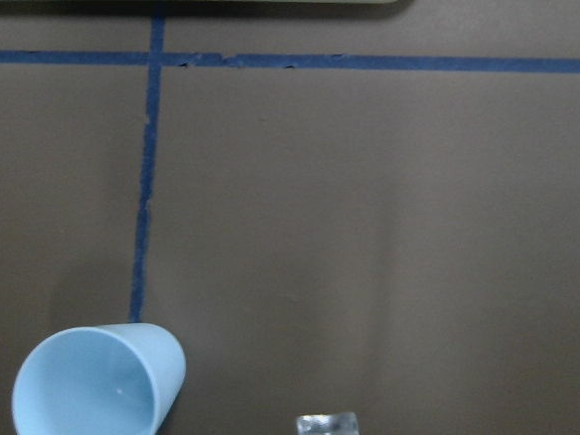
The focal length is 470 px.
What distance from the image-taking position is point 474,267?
0.304m

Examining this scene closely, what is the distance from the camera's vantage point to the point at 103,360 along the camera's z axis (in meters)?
0.306

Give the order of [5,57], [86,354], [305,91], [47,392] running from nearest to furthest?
[47,392] < [86,354] < [305,91] < [5,57]

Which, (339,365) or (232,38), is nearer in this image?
(339,365)

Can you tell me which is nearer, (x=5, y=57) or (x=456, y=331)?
(x=456, y=331)

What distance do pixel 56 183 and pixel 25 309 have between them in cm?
9.2

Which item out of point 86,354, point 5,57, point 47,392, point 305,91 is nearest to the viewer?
point 47,392

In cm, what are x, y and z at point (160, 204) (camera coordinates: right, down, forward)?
(-9.0, -0.9, 32.4)

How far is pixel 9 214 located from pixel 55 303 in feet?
0.240

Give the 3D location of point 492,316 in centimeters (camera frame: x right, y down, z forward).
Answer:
(13.1, 6.4, 30.1)

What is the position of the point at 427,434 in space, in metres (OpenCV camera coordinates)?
(0.088, 0.139, 0.299)

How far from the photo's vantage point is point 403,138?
313 millimetres

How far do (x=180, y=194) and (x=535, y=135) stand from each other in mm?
241

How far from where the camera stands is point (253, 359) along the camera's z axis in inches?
12.28

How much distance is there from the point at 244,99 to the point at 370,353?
19.2cm

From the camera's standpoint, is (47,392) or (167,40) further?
(167,40)

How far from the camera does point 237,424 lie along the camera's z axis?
310mm

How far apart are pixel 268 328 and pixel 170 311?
0.068 metres

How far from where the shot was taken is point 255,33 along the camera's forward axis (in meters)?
0.327

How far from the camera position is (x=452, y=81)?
31.3cm

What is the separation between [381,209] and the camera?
0.311 meters

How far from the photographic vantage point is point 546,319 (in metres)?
0.298

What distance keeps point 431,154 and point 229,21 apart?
0.169 meters
